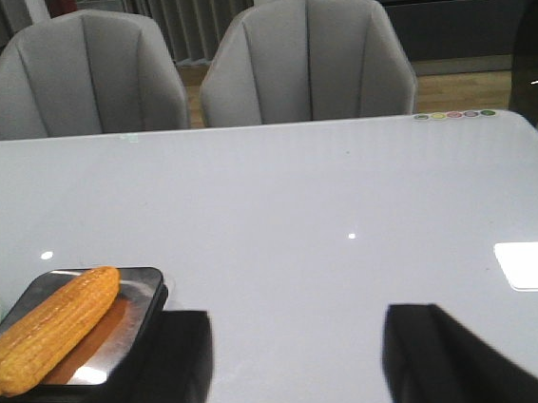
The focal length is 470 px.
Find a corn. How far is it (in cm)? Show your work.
Pixel: (37, 342)
Edges: (32, 310), (70, 349)
Apparent span = sqrt((70 - 32)**2 + (349 - 310)**2) = 54 px
Physical span ~ 4.4 cm
Distance from the camera = focal length * physical span / apparent span = 470 * 4.4 / 54 = 38.3 cm
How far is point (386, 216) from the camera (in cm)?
58.3
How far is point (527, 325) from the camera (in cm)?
42.1
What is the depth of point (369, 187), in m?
0.64
